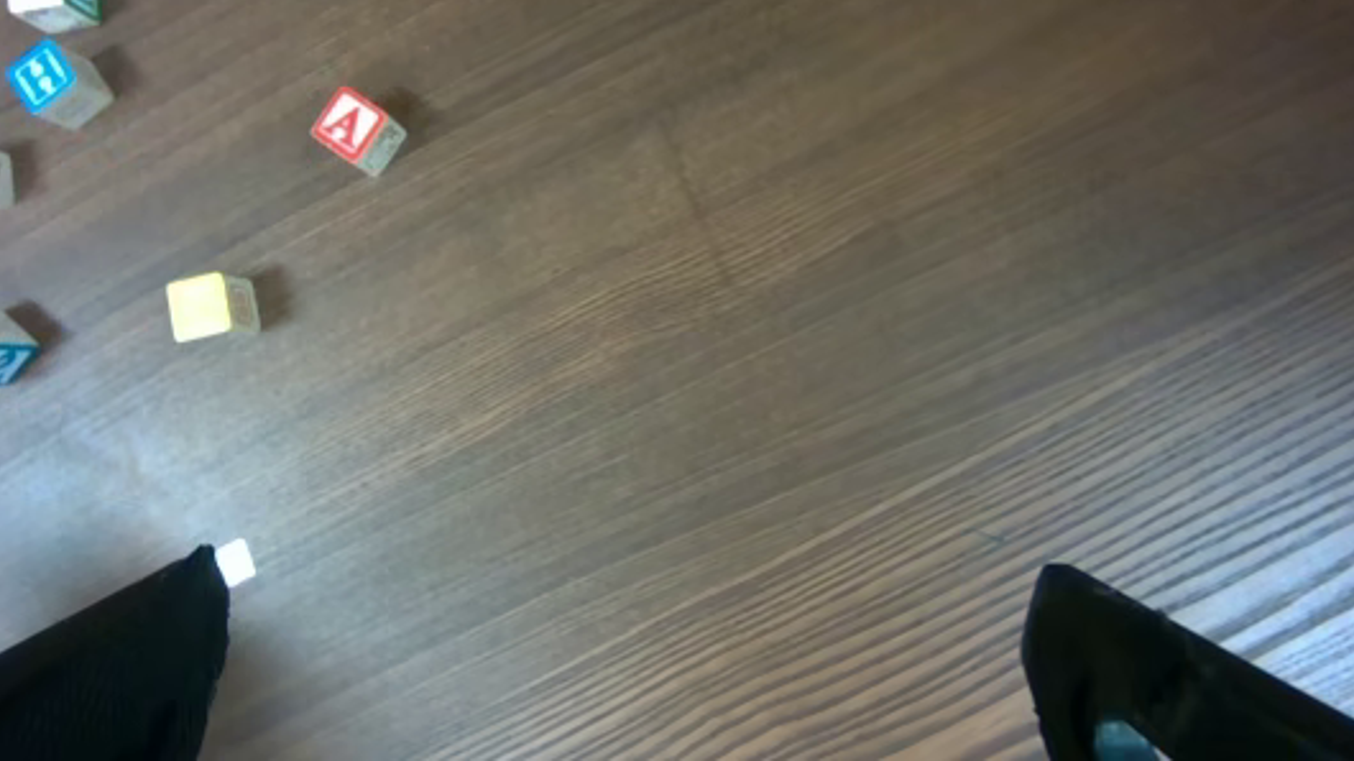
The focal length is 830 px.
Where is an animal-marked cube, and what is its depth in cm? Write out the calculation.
Pixel: (57, 82)
Edges: (28, 110), (88, 62)
Size in pixels = sqrt((88 - 28)**2 + (110 - 62)**2) = 77 px
Actual size ~ 3.9 cm
Depth = focal length * actual size / size in pixels = 830 * 3.9 / 77 = 42.0 cm
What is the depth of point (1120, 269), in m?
0.406
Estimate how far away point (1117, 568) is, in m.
0.391
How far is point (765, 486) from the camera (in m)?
0.409
